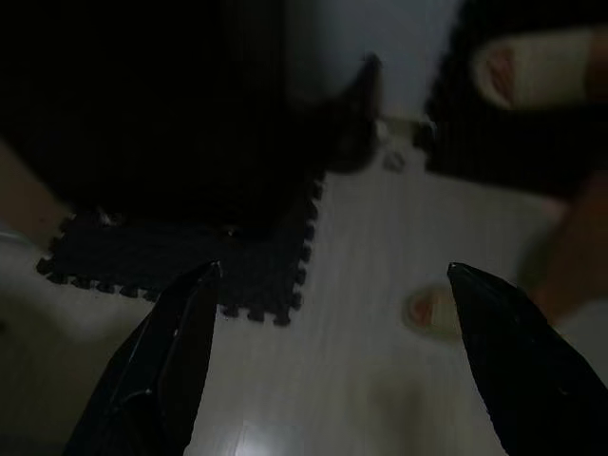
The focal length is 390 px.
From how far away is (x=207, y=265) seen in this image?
11.0 cm

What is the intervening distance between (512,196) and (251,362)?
2.342ft

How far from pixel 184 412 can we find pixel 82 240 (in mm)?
916

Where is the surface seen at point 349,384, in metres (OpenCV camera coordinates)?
(0.082, 0.297, 0.708)

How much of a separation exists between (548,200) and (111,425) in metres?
1.046

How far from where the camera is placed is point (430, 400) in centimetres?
68.8

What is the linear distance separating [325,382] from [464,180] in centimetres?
58.3

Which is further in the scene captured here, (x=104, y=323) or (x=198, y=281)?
(x=104, y=323)

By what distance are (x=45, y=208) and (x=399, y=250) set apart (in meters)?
0.791

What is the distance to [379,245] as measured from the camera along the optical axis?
86.9cm

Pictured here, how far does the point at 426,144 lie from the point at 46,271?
3.067ft

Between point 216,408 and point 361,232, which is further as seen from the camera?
point 361,232

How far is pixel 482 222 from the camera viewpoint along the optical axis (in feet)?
2.908

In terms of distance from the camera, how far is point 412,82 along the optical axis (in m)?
0.891

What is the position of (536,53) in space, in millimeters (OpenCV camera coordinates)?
(357, -262, 590)

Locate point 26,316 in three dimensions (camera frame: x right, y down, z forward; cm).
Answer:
(-58.7, 19.7, 80.5)

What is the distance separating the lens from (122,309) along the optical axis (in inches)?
32.26

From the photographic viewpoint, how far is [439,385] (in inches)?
27.61

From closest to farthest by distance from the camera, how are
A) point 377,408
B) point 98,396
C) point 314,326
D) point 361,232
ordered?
point 98,396
point 377,408
point 314,326
point 361,232

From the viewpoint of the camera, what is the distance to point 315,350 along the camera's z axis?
0.749 m

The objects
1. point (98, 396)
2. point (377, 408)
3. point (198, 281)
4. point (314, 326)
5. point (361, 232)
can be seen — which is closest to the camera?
point (98, 396)

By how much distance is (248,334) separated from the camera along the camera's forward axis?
0.777 m

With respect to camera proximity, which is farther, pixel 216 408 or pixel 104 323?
pixel 104 323
